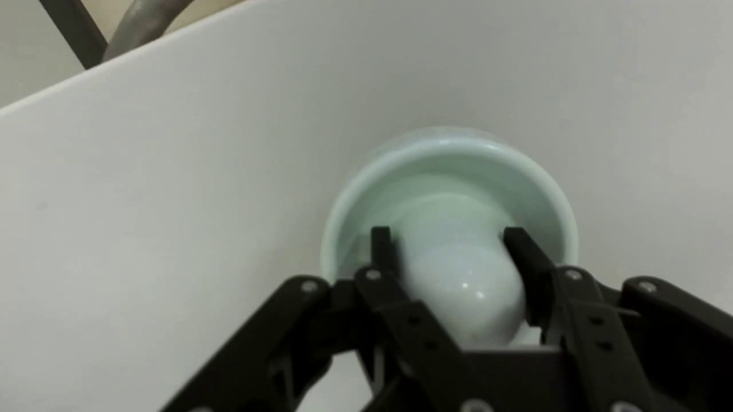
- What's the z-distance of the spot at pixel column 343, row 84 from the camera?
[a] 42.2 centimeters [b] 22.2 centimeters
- b
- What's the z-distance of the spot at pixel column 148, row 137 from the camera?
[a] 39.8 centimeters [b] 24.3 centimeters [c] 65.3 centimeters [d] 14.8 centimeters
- b
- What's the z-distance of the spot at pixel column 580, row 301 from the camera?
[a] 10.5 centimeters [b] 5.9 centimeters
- a
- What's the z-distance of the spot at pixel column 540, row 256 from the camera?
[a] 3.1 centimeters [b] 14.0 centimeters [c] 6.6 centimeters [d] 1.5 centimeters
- b
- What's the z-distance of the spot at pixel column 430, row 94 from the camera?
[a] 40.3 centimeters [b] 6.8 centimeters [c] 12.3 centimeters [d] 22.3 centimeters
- d
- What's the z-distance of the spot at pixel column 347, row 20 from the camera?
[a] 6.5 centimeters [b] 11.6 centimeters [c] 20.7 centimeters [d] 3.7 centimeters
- c
